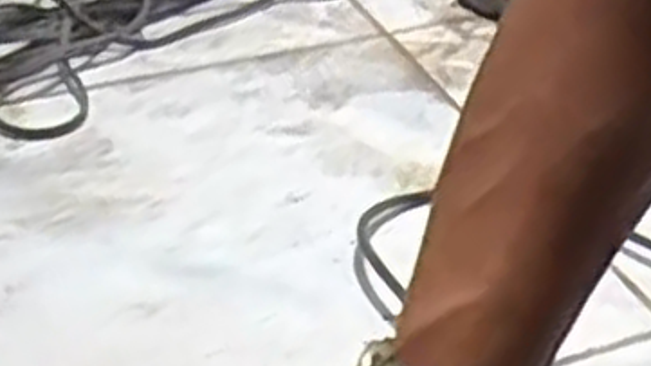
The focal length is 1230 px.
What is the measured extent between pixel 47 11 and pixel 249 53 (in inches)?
6.64

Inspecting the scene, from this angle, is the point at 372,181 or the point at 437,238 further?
the point at 372,181

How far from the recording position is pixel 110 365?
0.719 meters

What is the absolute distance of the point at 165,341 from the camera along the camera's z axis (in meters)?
0.736

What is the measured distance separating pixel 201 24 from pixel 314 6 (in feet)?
0.338

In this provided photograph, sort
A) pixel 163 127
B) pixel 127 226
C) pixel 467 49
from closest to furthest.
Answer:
1. pixel 127 226
2. pixel 163 127
3. pixel 467 49

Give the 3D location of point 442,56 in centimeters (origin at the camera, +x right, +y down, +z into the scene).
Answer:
(9.8, -10.6, 102.5)

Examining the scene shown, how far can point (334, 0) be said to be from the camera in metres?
1.083

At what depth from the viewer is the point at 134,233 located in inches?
32.34

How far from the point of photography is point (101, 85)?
3.150 ft

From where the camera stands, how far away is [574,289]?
0.416 meters

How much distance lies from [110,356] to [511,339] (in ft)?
1.243

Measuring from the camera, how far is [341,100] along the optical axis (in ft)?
3.166

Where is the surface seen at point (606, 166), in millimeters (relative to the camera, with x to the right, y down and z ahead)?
(95, -5, 412)

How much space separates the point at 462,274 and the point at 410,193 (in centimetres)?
46.2

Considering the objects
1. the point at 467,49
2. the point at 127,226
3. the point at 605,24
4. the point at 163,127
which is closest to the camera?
the point at 605,24

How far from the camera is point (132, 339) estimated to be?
0.737 metres

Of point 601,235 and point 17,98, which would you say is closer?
point 601,235

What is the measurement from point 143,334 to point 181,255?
0.078 m

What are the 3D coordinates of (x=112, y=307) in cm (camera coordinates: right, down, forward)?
(-13.0, 7.6, 76.1)

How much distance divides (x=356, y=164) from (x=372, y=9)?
238mm

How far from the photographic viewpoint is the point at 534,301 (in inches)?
15.85
